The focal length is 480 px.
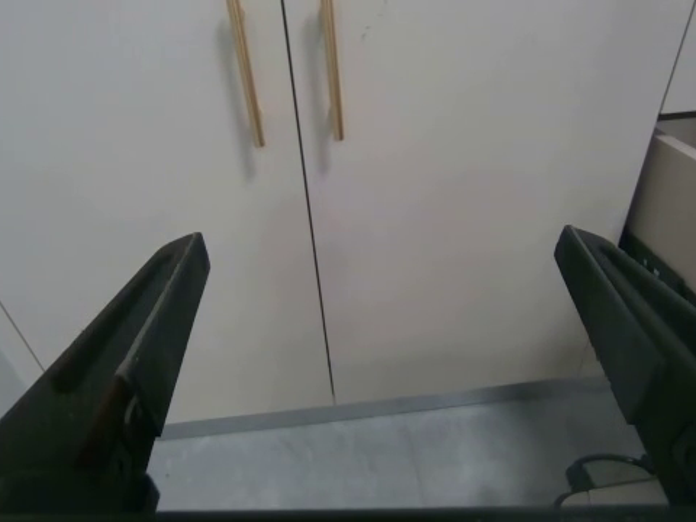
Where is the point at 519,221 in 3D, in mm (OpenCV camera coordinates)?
(223, -51, 615)

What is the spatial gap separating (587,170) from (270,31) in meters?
0.405

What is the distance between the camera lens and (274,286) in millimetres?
641

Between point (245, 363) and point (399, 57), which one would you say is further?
point (245, 363)

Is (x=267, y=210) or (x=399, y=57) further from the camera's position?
(x=267, y=210)

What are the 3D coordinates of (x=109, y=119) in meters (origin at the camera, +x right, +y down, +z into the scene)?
(-0.250, -0.148, 0.497)

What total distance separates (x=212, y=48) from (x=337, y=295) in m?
0.341

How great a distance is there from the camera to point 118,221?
564 mm

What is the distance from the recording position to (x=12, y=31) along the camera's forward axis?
444 millimetres

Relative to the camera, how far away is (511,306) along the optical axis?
699 millimetres

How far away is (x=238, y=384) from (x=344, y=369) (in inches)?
6.65

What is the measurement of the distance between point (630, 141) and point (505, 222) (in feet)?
0.561

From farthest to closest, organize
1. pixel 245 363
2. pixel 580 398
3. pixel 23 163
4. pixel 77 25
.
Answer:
pixel 580 398, pixel 245 363, pixel 23 163, pixel 77 25

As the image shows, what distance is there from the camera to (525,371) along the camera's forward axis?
784 millimetres

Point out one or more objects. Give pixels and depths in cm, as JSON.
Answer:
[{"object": "cabinet doors", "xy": [467, 187], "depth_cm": 58.1}]

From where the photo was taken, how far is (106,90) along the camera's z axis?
0.481m

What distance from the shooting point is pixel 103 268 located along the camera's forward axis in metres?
0.599

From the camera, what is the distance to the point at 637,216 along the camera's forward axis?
0.636 meters
